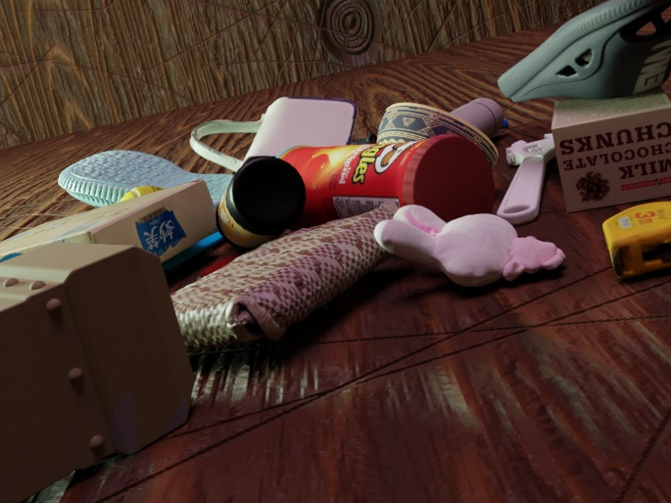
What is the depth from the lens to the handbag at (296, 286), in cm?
61.4
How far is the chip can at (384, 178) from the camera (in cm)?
75.6
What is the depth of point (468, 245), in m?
0.585
